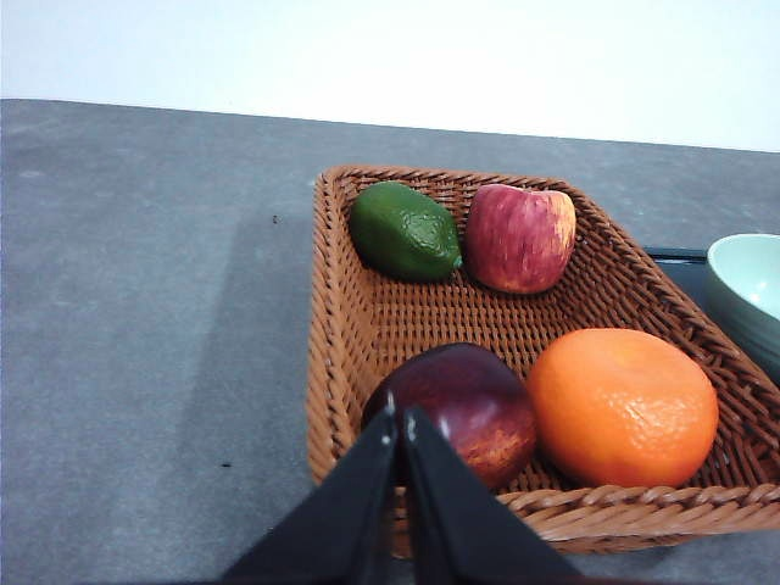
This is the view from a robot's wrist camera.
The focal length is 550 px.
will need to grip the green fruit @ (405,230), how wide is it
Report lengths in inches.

roughly 3.2 in

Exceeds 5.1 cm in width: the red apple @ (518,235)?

yes

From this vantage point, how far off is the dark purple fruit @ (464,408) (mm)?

roughly 200 mm

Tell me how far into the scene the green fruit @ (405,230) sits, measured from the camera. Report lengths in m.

roughly 0.346 m

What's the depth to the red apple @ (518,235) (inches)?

roughly 13.2 in

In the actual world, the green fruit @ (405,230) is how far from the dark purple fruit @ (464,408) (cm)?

roughly 16.8 cm

